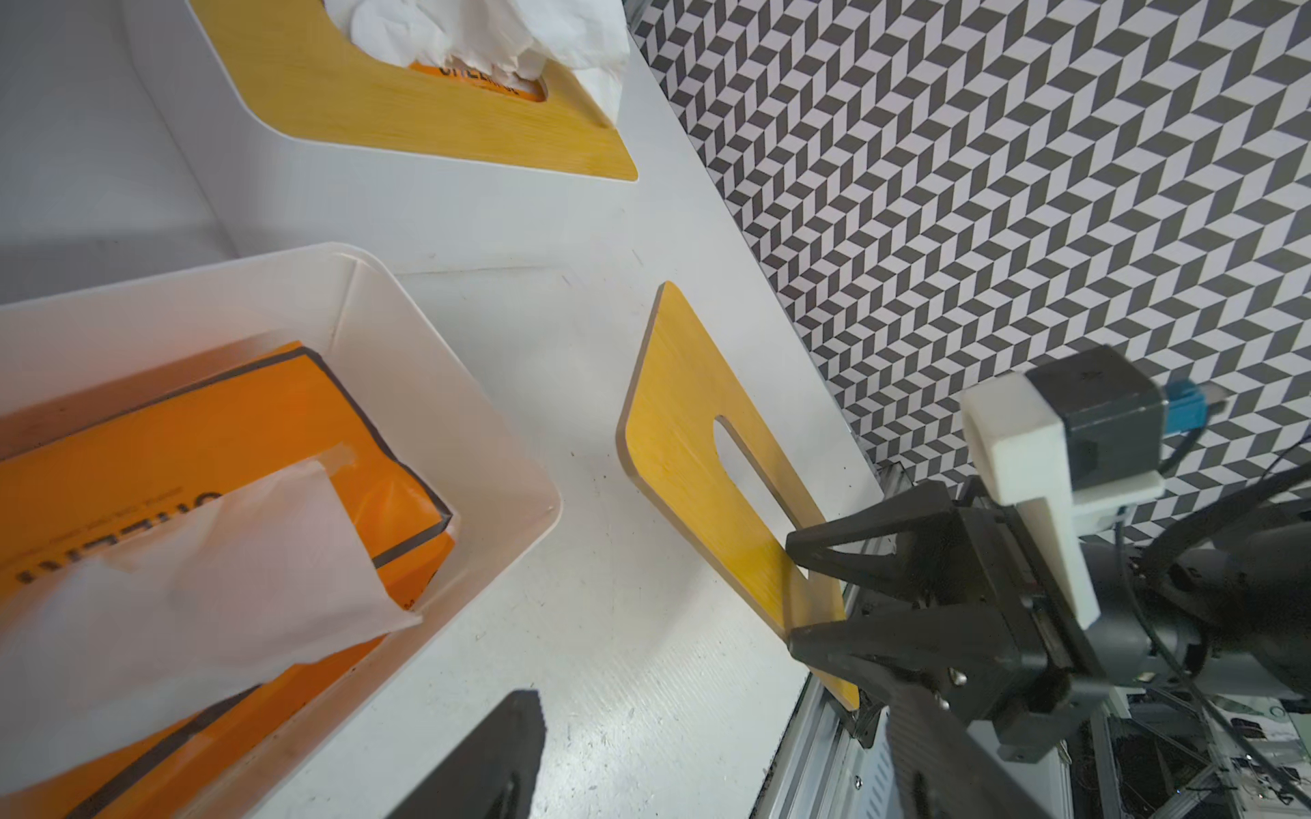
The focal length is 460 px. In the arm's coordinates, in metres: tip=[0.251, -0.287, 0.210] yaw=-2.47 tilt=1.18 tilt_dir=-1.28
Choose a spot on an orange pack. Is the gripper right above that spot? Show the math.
Orange pack: at (157, 450)
Where the gripper would land: (422, 726)
Offset right in the image ≈ -0.113 m
Offset up in the image ≈ 0.063 m
Image right, in the arm's axes = (cos(yaw), sin(yaw)) = (cos(-2.47), sin(-2.47)) = (-0.783, -0.622)
Image up, in the arm's axes = (-sin(yaw), cos(yaw)) = (0.622, -0.783)
Move = offset right × image right + offset up × image up = -0.113 × (-0.783, -0.622) + 0.063 × (0.622, -0.783) = (0.128, 0.021) m
Goal = tip + move = (0.251, -0.287) + (0.128, 0.021) = (0.379, -0.266) m
Length of the move = √(0.128² + 0.021²) = 0.130 m
Lined up (within 0.02 m)? 0.130 ≥ 0.02, so no
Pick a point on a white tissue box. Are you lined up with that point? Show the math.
White tissue box: at (293, 192)
Where the gripper would land: (422, 726)
Offset right in the image ≈ -0.124 m
Offset up in the image ≈ 0.179 m
Image right, in the arm's axes = (cos(yaw), sin(yaw)) = (cos(-2.47), sin(-2.47)) = (-0.783, -0.622)
Image up, in the arm's axes = (-sin(yaw), cos(yaw)) = (0.622, -0.783)
Move = offset right × image right + offset up × image up = -0.124 × (-0.783, -0.622) + 0.179 × (0.622, -0.783) = (0.208, -0.063) m
Goal = tip + move = (0.251, -0.287) + (0.208, -0.063) = (0.459, -0.350) m
Length of the move = √(0.208² + (-0.063)²) = 0.217 m
Lined up (within 0.02 m)? 0.217 ≥ 0.02, so no
